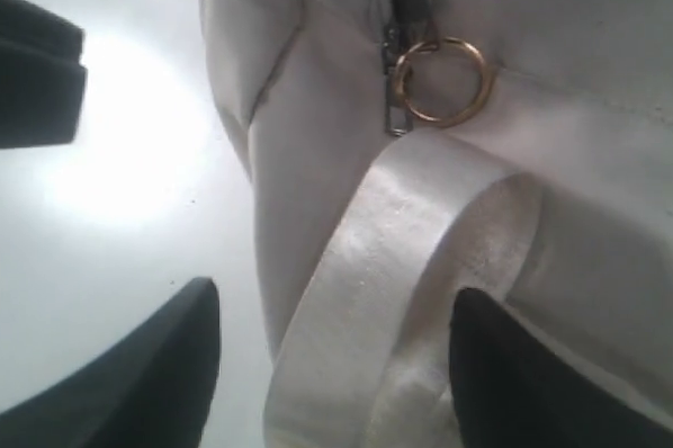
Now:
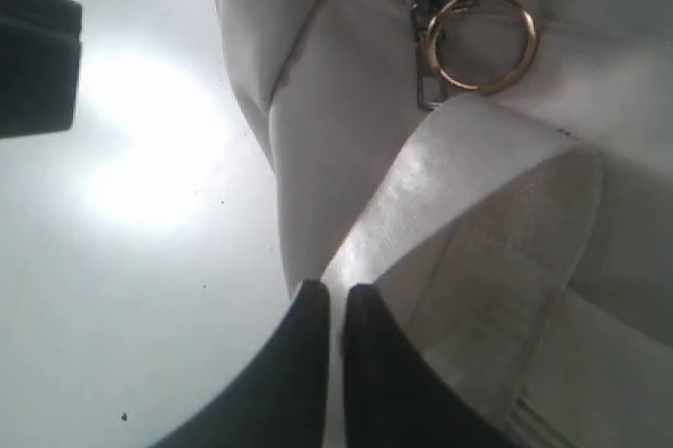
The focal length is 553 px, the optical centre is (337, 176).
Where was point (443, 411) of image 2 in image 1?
on the gripper
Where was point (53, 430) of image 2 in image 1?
hidden
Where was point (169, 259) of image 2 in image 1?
[139, 255]
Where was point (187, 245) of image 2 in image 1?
[157, 243]
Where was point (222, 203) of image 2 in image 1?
[193, 202]
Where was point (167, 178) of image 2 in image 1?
[138, 176]
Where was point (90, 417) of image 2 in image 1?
hidden
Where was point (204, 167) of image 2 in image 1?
[176, 167]
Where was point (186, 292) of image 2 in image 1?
[155, 287]
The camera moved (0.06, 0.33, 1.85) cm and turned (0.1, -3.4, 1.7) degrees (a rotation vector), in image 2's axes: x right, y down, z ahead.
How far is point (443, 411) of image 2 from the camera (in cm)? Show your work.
Match in image 1: it moves with the camera, so can't triangulate
Depth ~ 7.3 cm
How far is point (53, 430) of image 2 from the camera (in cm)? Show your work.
Match in image 1: hidden, so can't triangulate
Depth ~ 36.5 cm
